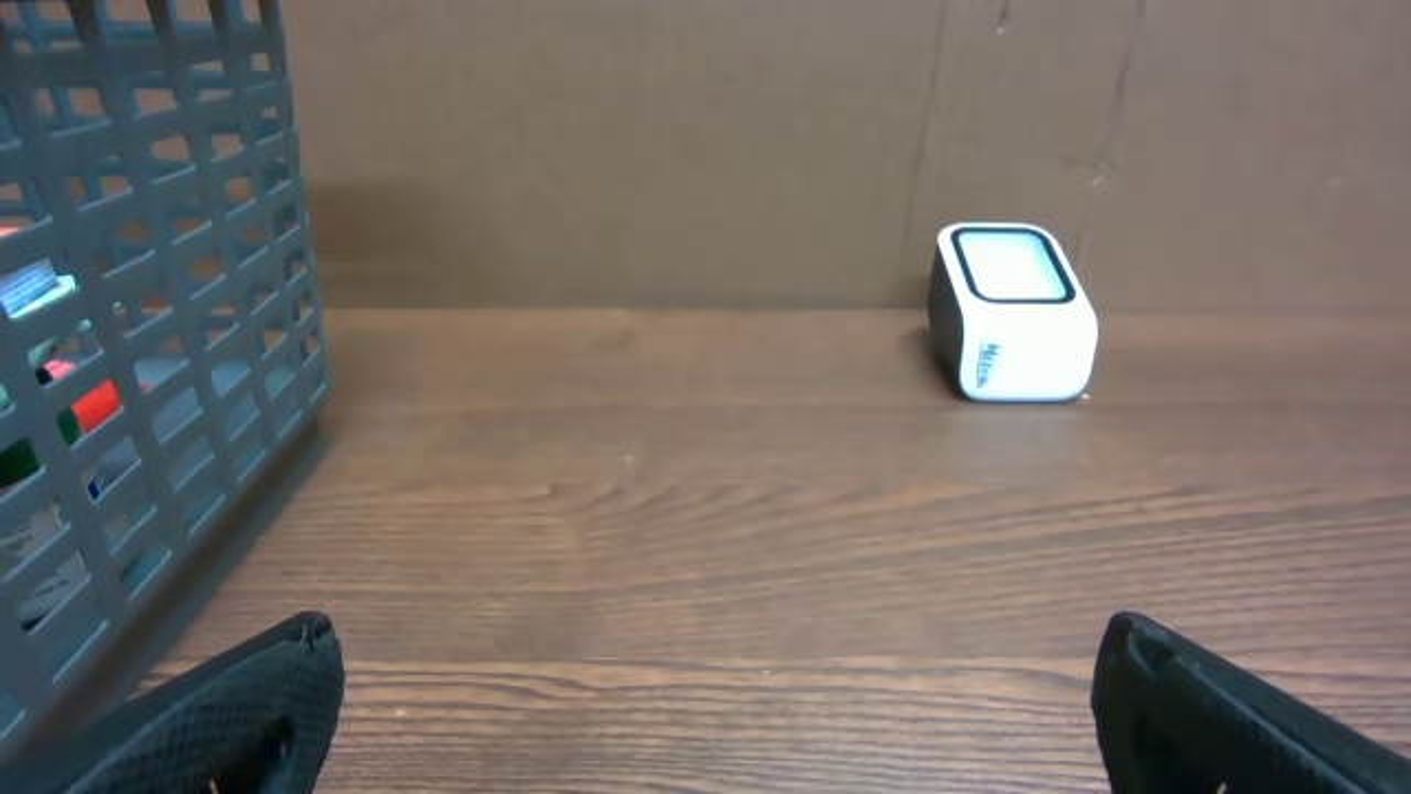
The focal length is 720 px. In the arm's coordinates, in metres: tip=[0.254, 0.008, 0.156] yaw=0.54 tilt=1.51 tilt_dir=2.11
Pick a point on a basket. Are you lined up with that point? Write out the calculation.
Basket: pixel (159, 316)
Going straight down, the gripper lands: below the picture
Gap right in the picture ≈ -0.204 m
Gap up in the picture ≈ 0.176 m
Picture right, in the arm's axes = (cos(yaw), sin(yaw)) = (cos(0.54), sin(0.54)) = (0.858, 0.514)
Picture up, in the arm's axes = (-sin(yaw), cos(yaw)) = (-0.514, 0.858)
Move = gap right × picture right + gap up × picture up = -0.204 × (0.858, 0.514) + 0.176 × (-0.514, 0.858) = (-0.265, 0.046) m
New position = tip + move = (0.254, 0.008) + (-0.265, 0.046) = (-0.011, 0.054) m
Distance to move = √((-0.265)² + 0.046²) = 0.269 m
Lined up (within 0.02 m)? 0.269 ≥ 0.02, so no
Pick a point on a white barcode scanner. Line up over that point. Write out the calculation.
White barcode scanner: pixel (1010, 309)
Going straight down, the gripper lands: below the picture
Gap right in the picture ≈ 0.198 m
Gap up in the picture ≈ 0.370 m
Picture right, in the arm's axes = (cos(yaw), sin(yaw)) = (cos(0.54), sin(0.54)) = (0.858, 0.514)
Picture up, in the arm's axes = (-sin(yaw), cos(yaw)) = (-0.514, 0.858)
Move = gap right × picture right + gap up × picture up = 0.198 × (0.858, 0.514) + 0.370 × (-0.514, 0.858) = (-0.020, 0.419) m
New position = tip + move = (0.254, 0.008) + (-0.020, 0.419) = (0.234, 0.427) m
Distance to move = √((-0.020)² + 0.419²) = 0.419 m
Lined up before the move (within 0.02 m)? 0.419 ≥ 0.02, so no
